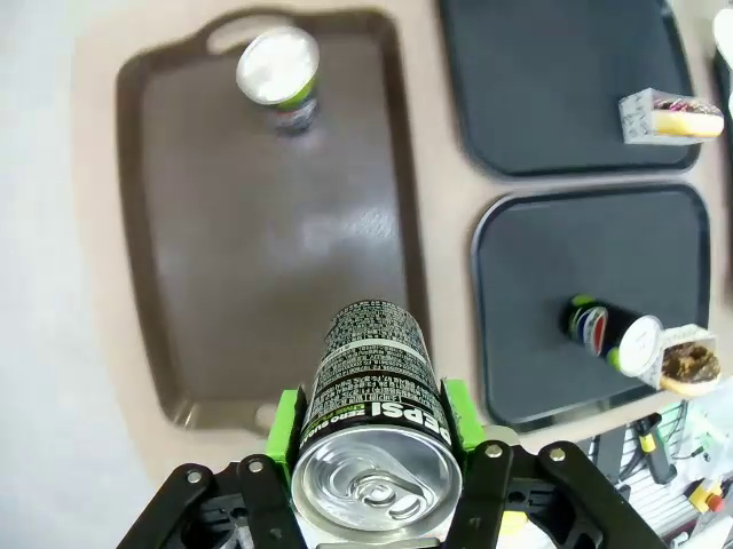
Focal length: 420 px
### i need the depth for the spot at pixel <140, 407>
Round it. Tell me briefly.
Roughly 16 in from the viewpoint.

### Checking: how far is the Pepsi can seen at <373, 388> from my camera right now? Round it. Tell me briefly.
Roughly 5 in from the viewpoint.

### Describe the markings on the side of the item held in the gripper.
It is covered in dense rows of small white print on a black background, with larger white lettering near the lid.

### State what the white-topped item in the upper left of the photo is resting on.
It is resting on the brown tray.

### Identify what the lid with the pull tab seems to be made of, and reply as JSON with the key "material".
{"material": "metal"}

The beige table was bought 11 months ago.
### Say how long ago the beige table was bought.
The beige table was bought 11 months ago.

